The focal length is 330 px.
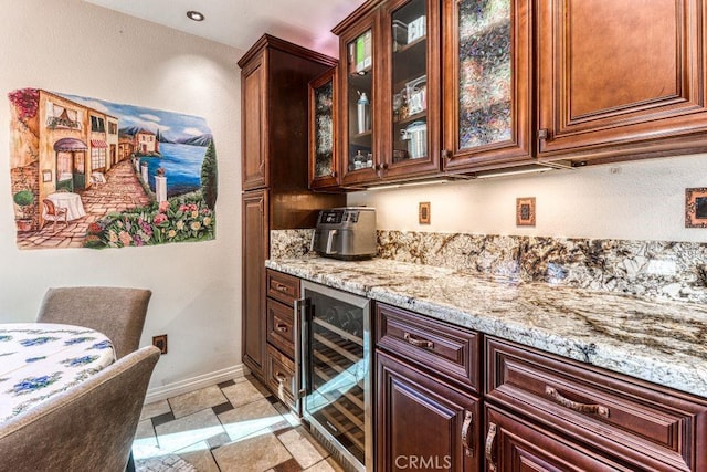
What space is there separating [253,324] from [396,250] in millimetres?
1189

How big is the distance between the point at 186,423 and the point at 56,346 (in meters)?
1.13

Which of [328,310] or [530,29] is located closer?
[530,29]

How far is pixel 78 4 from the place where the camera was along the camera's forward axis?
1929 mm

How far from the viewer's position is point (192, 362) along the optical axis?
234cm

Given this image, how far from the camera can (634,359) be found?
2.20 feet

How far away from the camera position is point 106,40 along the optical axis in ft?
6.58

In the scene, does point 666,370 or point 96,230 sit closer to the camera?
point 666,370

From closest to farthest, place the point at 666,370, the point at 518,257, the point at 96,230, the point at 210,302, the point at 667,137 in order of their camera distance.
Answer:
1. the point at 666,370
2. the point at 667,137
3. the point at 518,257
4. the point at 96,230
5. the point at 210,302

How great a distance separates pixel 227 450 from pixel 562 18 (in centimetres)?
239

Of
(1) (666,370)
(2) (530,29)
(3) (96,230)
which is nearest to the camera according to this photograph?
(1) (666,370)

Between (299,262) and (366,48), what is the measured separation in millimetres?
1311

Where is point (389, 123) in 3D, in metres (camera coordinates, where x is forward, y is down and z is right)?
(1.69, -0.59, 0.19)

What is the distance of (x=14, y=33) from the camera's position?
1.76 metres

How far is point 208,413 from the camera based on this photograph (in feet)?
6.74

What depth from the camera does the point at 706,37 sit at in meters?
0.82

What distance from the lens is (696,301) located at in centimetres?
105

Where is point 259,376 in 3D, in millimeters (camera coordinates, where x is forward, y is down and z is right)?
(2352, 1015, -683)

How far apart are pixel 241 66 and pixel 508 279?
237 centimetres

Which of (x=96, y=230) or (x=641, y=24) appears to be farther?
(x=96, y=230)

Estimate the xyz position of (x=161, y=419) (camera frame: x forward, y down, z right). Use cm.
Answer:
(199, 112, -117)

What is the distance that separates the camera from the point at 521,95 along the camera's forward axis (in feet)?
3.87

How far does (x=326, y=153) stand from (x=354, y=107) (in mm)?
400
